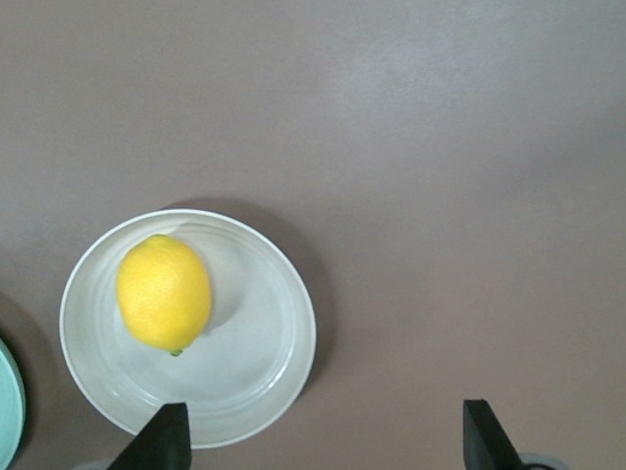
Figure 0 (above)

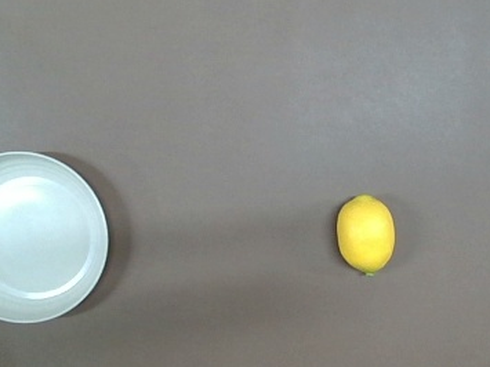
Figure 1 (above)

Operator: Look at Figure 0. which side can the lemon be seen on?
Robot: Left.
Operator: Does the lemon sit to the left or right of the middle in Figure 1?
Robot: Right.
